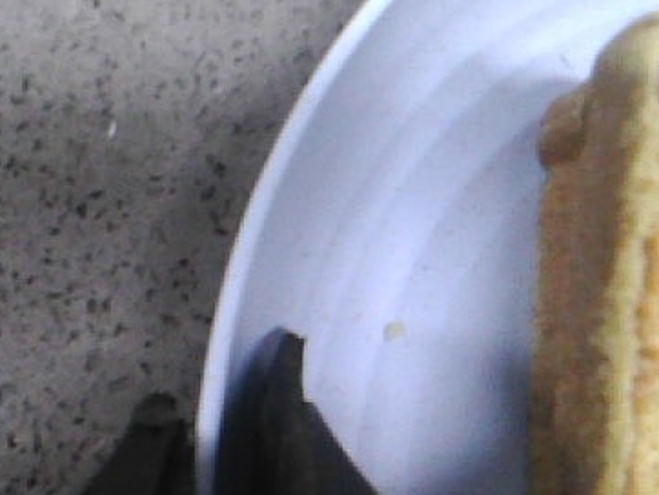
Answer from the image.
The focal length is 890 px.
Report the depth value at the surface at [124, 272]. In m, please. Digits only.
0.147
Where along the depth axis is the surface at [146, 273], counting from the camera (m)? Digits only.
0.148
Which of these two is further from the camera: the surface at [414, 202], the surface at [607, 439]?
surface at [414, 202]
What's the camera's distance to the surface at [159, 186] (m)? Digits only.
0.151
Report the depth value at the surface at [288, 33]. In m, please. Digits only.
0.161
